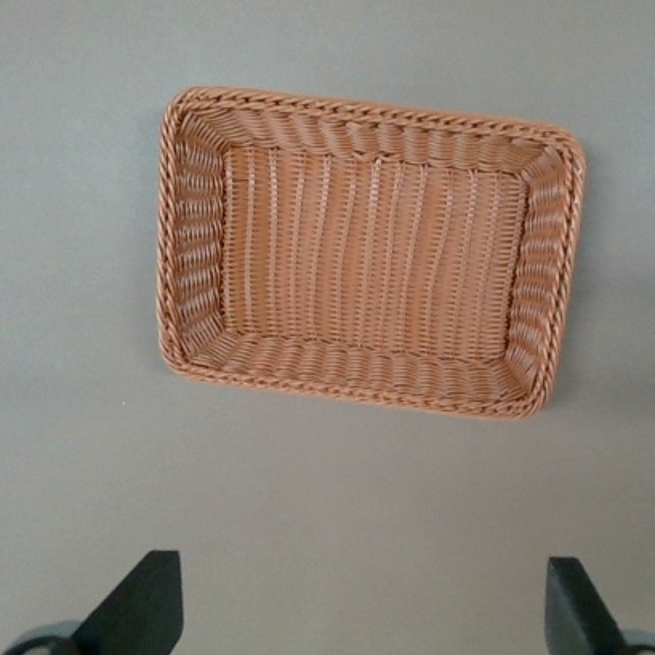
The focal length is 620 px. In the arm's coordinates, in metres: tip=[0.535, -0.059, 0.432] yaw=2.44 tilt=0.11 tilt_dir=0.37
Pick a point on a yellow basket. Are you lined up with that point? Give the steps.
Yellow basket: at (361, 252)
Going straight down, the gripper lands at: (417, 336)
Gap right in the image ~ -0.051 m
Gap up in the image ~ 0.080 m
Image right, in the arm's axes = (cos(yaw), sin(yaw)) = (cos(2.44), sin(2.44)) = (-0.764, 0.645)
Image up, in the arm's axes = (-sin(yaw), cos(yaw)) = (-0.645, -0.764)
Move = gap right * image right + gap up * image up = -0.051 * (-0.764, 0.645) + 0.080 * (-0.645, -0.764) = (-0.013, -0.094) m
Goal = tip + move = (0.535, -0.059) + (-0.013, -0.094) = (0.522, -0.153) m
Length of the move = sqrt((-0.013)**2 + (-0.094)**2) = 0.095 m
Lined up (within 0.02 m)? 0.095 >= 0.02, so no
